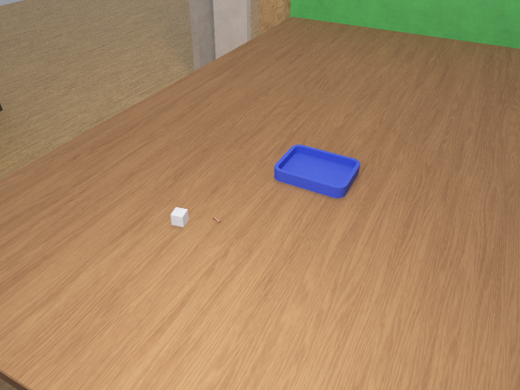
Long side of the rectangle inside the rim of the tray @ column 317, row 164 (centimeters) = 14 cm
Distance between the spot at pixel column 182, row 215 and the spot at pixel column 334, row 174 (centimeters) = 34 cm
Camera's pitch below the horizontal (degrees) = 36 degrees
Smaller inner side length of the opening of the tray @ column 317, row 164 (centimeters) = 11 cm
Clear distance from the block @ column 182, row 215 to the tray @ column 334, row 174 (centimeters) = 22 cm
